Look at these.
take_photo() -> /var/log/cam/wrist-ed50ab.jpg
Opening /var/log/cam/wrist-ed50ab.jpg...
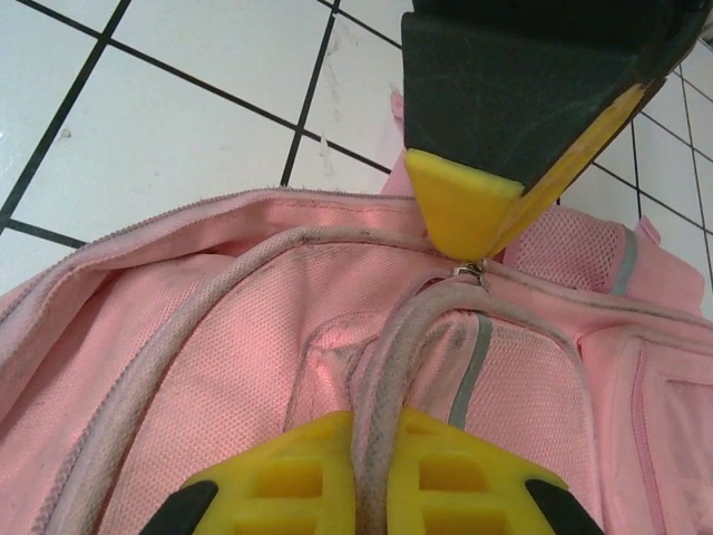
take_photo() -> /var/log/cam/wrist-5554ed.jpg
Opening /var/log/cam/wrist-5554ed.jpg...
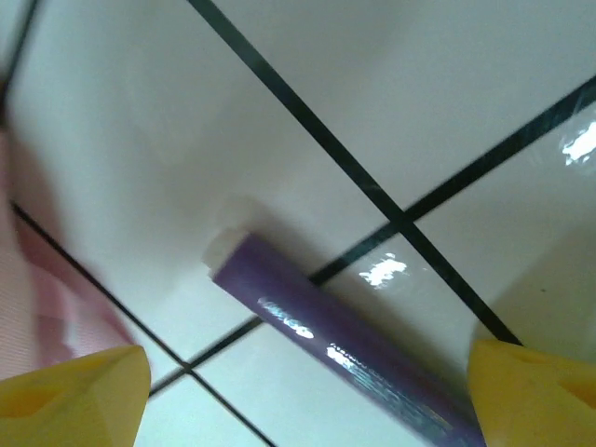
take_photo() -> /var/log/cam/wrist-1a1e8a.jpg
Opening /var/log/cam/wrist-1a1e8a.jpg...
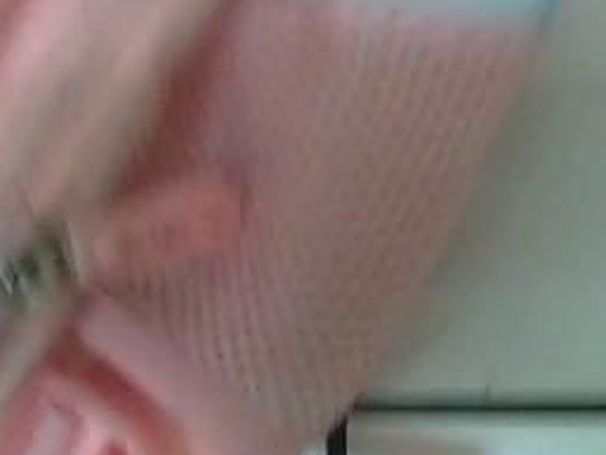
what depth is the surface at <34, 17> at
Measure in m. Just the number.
0.145

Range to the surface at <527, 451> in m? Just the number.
0.171

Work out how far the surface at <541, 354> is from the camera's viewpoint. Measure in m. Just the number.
0.174

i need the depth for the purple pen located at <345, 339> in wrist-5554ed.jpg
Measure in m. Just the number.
0.098

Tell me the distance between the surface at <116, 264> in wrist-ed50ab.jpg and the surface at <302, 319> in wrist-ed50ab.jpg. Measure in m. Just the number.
0.052

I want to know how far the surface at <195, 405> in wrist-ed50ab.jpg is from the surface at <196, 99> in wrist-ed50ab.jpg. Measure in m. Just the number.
0.174

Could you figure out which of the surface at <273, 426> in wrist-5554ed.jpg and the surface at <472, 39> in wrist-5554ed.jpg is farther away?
surface at <273, 426> in wrist-5554ed.jpg

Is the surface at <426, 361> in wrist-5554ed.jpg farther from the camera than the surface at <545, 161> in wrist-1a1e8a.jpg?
No

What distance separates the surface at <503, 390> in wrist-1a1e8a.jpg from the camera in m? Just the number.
0.174

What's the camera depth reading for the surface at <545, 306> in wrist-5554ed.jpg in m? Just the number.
0.084

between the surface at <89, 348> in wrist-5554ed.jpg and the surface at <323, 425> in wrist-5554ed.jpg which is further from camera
surface at <89, 348> in wrist-5554ed.jpg

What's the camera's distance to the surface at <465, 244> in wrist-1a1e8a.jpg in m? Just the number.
0.181

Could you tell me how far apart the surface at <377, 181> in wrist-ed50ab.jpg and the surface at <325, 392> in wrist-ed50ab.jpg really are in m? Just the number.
0.170

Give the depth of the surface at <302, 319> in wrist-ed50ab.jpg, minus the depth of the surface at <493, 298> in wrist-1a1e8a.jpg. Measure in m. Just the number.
-0.059

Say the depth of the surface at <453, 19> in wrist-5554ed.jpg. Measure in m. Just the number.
0.066

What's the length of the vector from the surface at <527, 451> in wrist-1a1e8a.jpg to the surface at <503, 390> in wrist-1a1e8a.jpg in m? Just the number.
0.012

